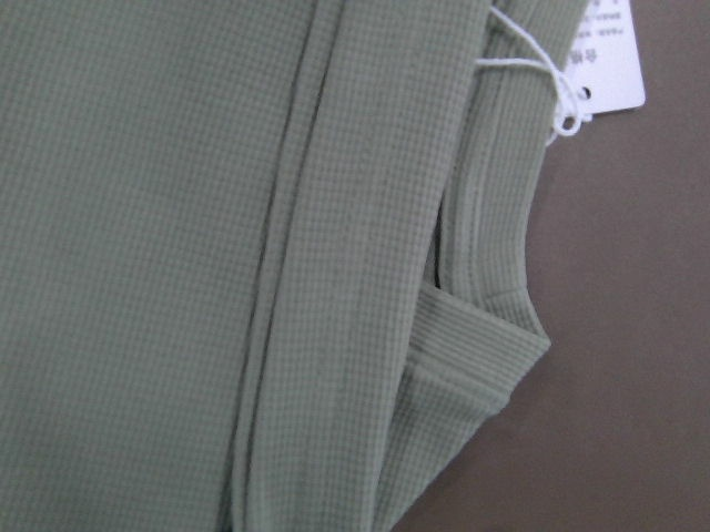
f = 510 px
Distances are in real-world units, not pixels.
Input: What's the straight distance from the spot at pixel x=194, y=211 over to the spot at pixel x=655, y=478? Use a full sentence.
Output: The real-world distance between the spot at pixel x=194, y=211 and the spot at pixel x=655, y=478 is approximately 6.4 in.
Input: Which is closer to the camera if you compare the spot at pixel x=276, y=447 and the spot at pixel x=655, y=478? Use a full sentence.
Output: Comparing how far the spot at pixel x=276, y=447 and the spot at pixel x=655, y=478 are from the camera, the nearer is the spot at pixel x=276, y=447.
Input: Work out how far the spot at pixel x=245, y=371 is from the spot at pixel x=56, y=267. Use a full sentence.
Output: The distance of the spot at pixel x=245, y=371 from the spot at pixel x=56, y=267 is about 2.2 in.
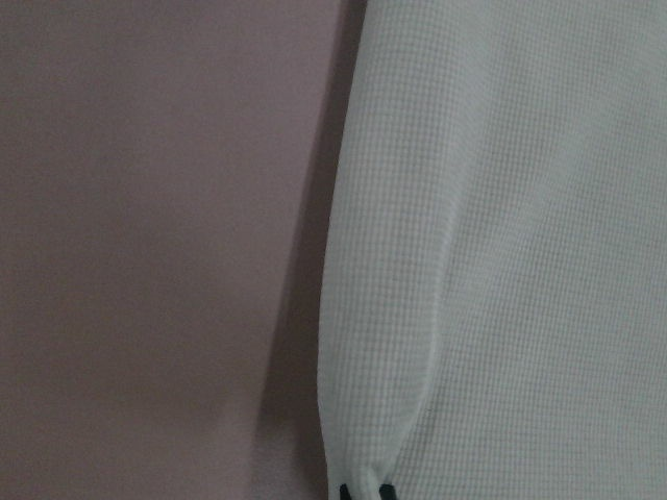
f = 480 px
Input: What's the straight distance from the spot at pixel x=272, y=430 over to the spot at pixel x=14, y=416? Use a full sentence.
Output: The real-world distance between the spot at pixel x=272, y=430 and the spot at pixel x=14, y=416 is approximately 3.0 in.
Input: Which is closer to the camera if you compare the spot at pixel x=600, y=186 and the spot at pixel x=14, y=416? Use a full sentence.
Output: Comparing how far the spot at pixel x=600, y=186 and the spot at pixel x=14, y=416 are from the camera, the nearer is the spot at pixel x=14, y=416.
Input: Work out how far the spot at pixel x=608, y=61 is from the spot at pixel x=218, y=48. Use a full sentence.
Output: The distance of the spot at pixel x=608, y=61 from the spot at pixel x=218, y=48 is about 6.0 in.
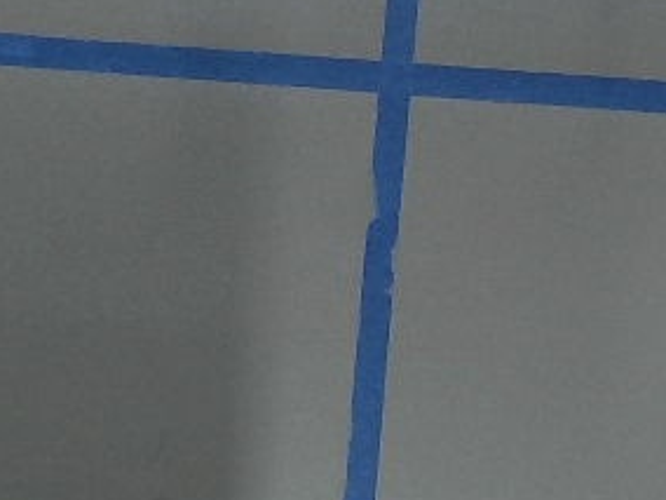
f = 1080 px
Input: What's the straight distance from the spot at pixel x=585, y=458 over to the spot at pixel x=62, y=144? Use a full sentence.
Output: The real-world distance between the spot at pixel x=585, y=458 and the spot at pixel x=62, y=144 is approximately 7.6 in.
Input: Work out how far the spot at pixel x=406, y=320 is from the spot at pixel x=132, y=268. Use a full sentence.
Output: The distance of the spot at pixel x=406, y=320 from the spot at pixel x=132, y=268 is about 3.5 in.
